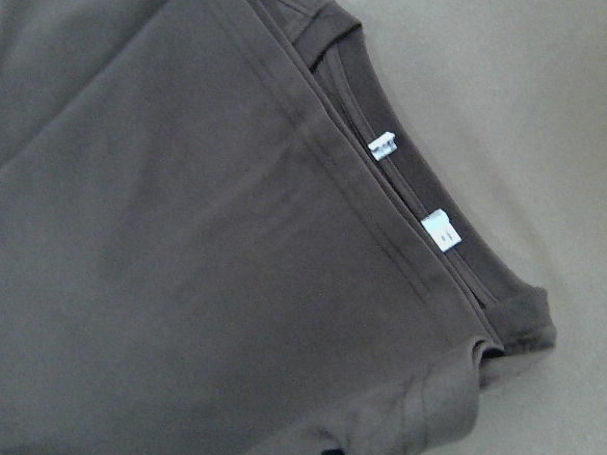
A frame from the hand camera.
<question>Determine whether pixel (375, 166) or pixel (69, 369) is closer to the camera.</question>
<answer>Pixel (375, 166)</answer>
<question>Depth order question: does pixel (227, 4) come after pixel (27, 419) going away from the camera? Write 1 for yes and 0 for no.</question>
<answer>0</answer>
